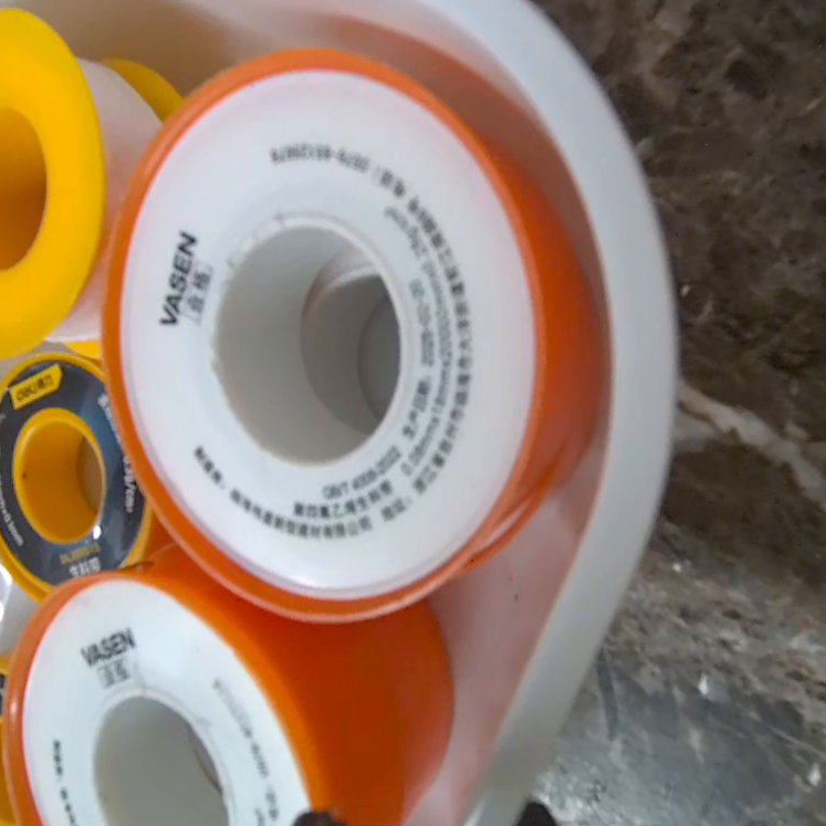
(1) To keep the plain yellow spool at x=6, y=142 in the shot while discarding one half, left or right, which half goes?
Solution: right
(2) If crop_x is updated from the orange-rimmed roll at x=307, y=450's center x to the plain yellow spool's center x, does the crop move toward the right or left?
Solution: left
